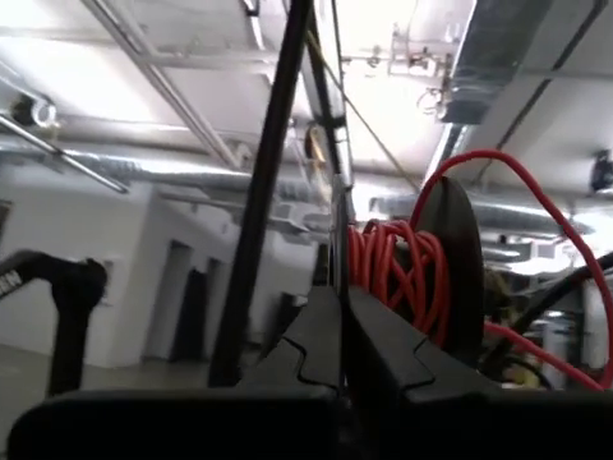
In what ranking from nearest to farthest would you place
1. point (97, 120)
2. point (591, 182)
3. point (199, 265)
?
point (591, 182)
point (97, 120)
point (199, 265)

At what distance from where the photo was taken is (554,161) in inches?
148.71

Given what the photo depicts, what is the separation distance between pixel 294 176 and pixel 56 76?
2.473 m

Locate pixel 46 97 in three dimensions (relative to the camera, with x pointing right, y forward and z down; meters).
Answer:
(-2.754, 4.320, -1.399)

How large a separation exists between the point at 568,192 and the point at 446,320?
15.827 ft

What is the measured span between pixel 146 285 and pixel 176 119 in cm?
231.4

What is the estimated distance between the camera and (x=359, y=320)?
83 millimetres

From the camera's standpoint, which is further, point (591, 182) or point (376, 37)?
point (591, 182)

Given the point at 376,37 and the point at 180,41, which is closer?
the point at 376,37

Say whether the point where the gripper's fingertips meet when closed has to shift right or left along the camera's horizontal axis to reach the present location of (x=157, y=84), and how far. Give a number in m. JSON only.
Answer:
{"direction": "left", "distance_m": 1.264}

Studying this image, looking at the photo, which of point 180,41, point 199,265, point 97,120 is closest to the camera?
point 180,41

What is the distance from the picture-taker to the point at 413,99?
3.099m

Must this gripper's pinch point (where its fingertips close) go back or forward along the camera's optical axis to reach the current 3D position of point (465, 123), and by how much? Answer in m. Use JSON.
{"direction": "forward", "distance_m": 2.748}

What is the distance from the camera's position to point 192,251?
619.2cm

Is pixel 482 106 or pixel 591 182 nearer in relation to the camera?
pixel 482 106

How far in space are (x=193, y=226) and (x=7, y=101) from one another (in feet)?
9.129

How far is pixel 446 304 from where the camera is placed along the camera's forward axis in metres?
0.132

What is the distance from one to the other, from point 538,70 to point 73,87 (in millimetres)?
4082

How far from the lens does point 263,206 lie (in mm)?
684

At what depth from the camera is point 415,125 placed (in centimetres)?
341.9

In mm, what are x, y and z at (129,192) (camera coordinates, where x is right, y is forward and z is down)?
(-2368, 5502, -503)

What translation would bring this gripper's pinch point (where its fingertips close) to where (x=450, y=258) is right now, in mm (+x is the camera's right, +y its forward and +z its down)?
(38, 27, -10)

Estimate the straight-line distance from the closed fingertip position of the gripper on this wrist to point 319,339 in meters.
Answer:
0.036

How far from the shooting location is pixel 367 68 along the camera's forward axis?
112.73 inches

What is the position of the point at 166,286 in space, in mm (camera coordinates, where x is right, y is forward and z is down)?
(-2001, 5888, 813)

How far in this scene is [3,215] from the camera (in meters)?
5.177

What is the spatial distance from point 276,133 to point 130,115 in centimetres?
422.8
